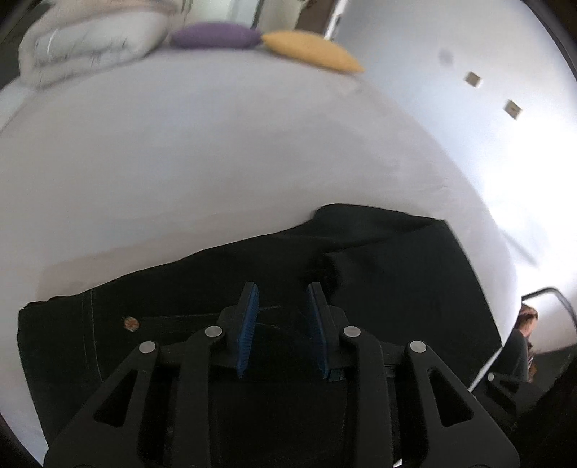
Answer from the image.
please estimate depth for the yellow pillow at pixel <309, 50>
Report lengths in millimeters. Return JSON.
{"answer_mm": 625}
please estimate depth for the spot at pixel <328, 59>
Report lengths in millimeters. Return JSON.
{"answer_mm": 648}
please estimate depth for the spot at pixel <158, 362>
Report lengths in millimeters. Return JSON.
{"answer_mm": 61}
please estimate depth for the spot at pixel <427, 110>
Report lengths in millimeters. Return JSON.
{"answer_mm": 1160}
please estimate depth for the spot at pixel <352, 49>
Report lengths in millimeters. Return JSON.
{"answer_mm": 1730}
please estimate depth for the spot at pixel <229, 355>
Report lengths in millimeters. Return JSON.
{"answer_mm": 71}
